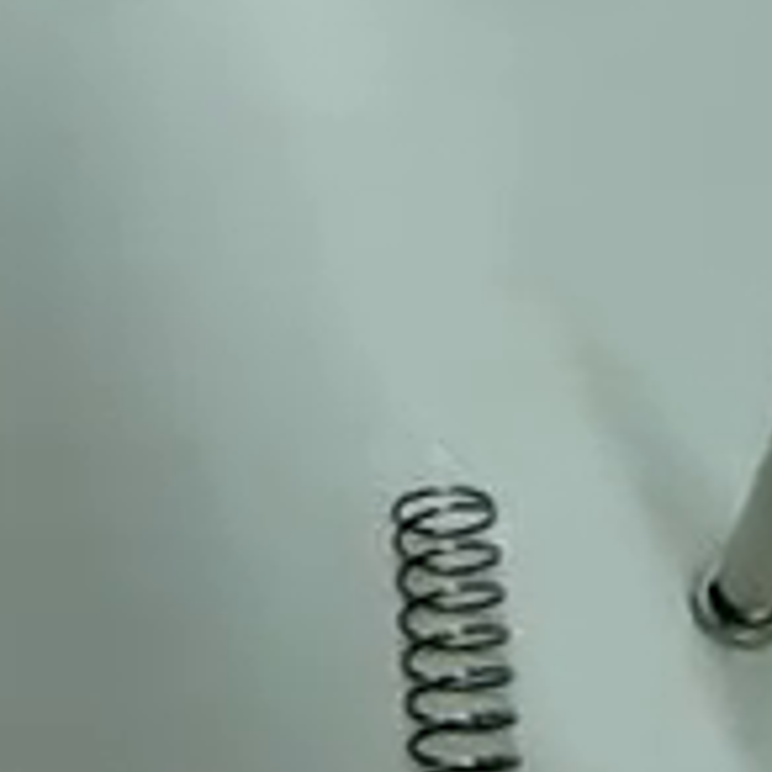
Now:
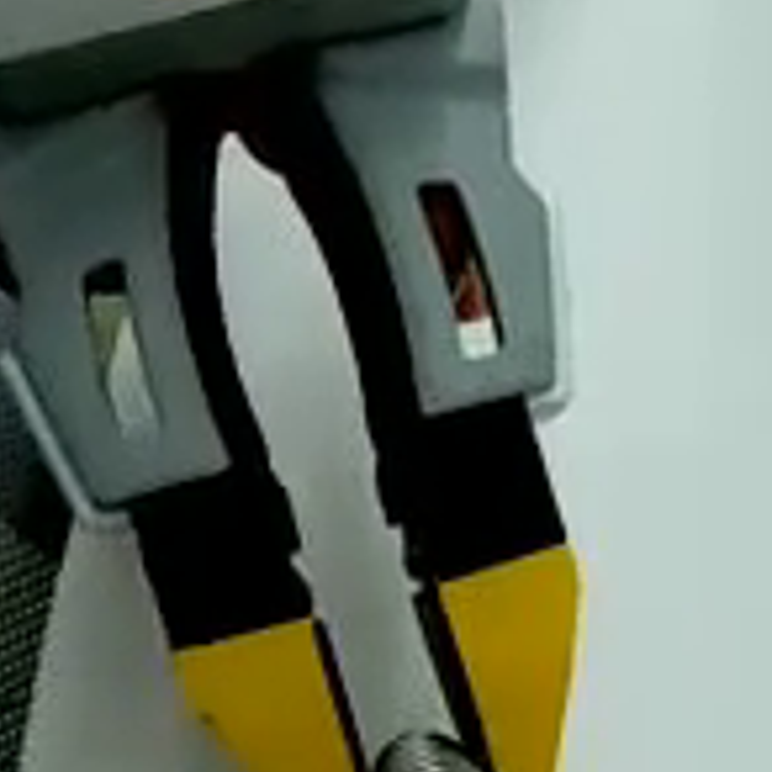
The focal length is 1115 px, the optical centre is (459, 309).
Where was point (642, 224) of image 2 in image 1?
out of view
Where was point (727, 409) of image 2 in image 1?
[353, 72]
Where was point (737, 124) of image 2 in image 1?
out of view
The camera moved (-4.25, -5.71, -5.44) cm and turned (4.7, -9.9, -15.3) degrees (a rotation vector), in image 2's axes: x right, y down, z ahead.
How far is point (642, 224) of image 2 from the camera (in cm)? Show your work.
Same point in image 1: out of view, so can't triangulate
Depth by eye ≈ 33.8 cm
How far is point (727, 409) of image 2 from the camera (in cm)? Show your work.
Same point in image 1: (353, 72)
Lens distortion: small
Corrected for the turn = (353, 72) rotated by (-4.7, 9.9, 15.3) degrees = (598, 171)
Shift in y = 171 - 409 = -238 px
Pixels from centre = 171 - 309 = -138 px
Depth = (focal length × move down - pixels from centre × move ahead) / shift = (1115 × (-5.71) - (-138) × (-5.44)) / (-238) = (-6366.65 - 750.72) / (-238) = -7117.37 / (-238) = 29.9 cm
